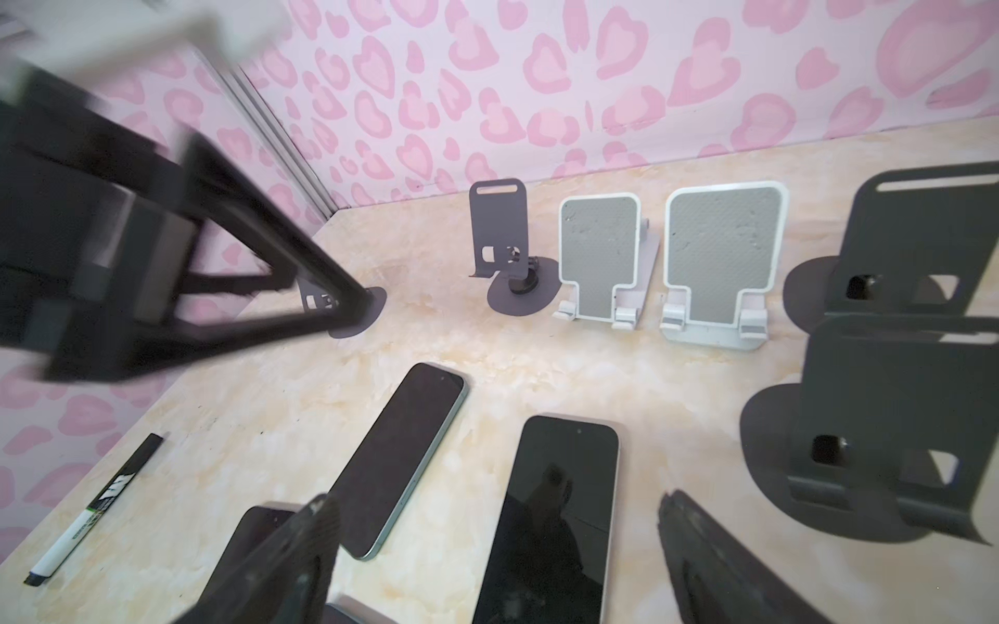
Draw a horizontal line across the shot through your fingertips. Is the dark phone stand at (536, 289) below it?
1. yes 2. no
2
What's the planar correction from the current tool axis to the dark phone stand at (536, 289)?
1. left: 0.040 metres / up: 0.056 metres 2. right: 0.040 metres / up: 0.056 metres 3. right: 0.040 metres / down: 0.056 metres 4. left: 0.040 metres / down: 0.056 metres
3
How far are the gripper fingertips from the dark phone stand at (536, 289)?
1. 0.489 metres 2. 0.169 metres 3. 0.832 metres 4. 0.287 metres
4
